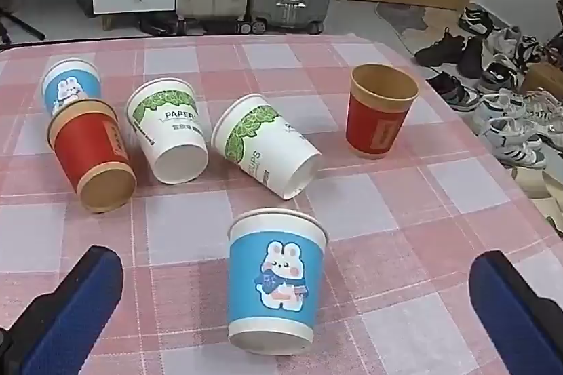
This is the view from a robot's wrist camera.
(1) Someone named the side of the red cup near (367,106) that the blue bunny cup near (277,247) is on and got it wrong. Which side did they name, right or left?
(1) left (2) right
Solution: (2)
(2) Ranked by vertical place in the image, with rank 1 nearest the top edge, which of the red cup near (367,106) or the blue bunny cup near (277,247) has the higher-numbered rank?
(1) the red cup (2) the blue bunny cup
Solution: (2)
(3) Assuming they are the same real size, which would fill less of this camera's frame, the blue bunny cup near (277,247) or the red cup near (367,106)?
(1) the red cup (2) the blue bunny cup
Solution: (1)
(4) After a horizontal flip of the picture, would the blue bunny cup near (277,247) sit further to the right or left than the red cup near (367,106)?
(1) left (2) right
Solution: (2)
(5) Applying a synthetic depth-of-field filter focused right near the lens, which would lose less detail, the blue bunny cup near (277,247) or the red cup near (367,106)?
(1) the blue bunny cup (2) the red cup
Solution: (1)
